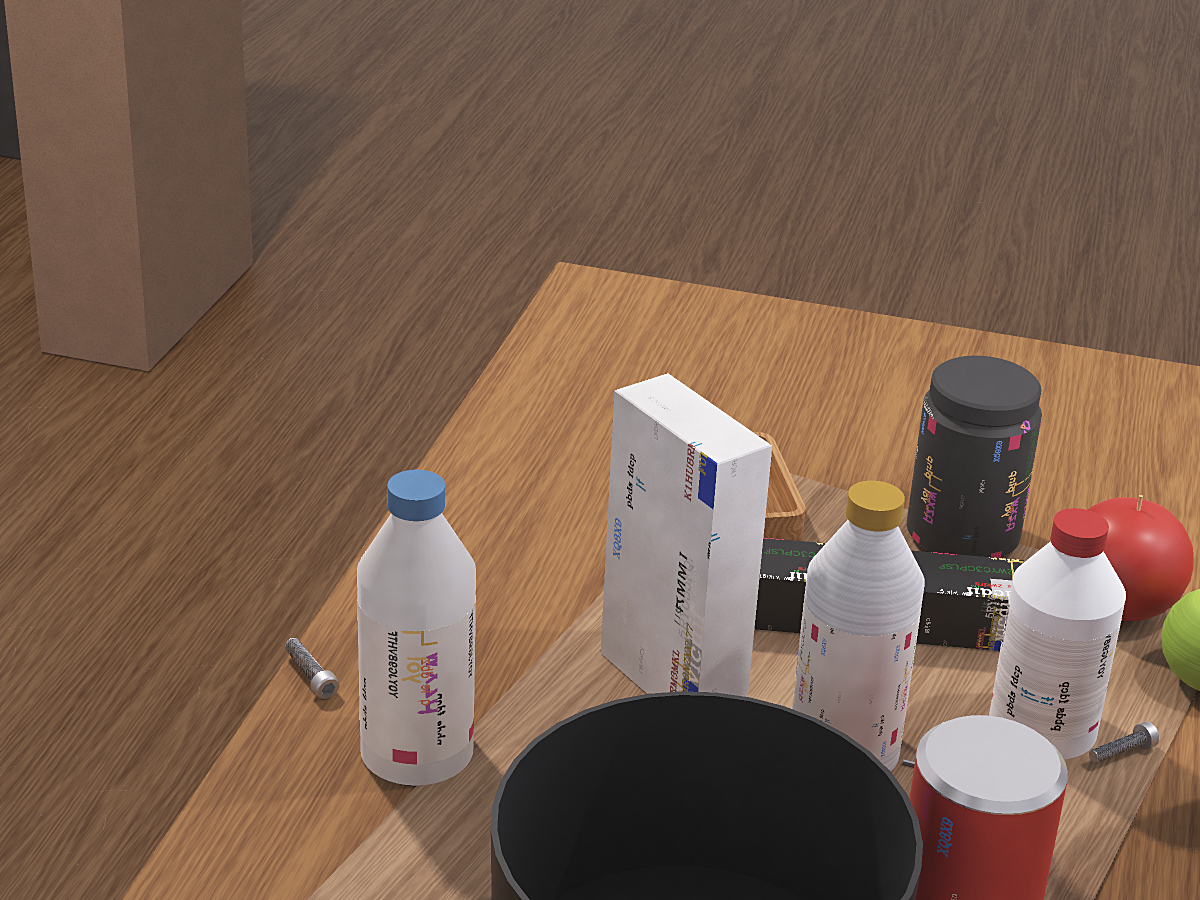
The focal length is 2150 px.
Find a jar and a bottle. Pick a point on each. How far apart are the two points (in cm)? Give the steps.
Jar: at (974, 457), depth ~ 134.9 cm
Bottle: at (416, 639), depth ~ 113.4 cm
Offset across the image ~ 34.5 cm
Depth offset = 134.9 - 113.4 = 21.5 cm
Distance = sqrt(offset across the image**2 + depth offset**2) = sqrt(34.5**2 + 21.5**2) = 40.7 cm
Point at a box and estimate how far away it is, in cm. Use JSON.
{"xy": [682, 541], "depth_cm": 118.6}
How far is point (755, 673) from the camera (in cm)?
128.6
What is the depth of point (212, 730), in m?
2.449
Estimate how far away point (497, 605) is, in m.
1.337
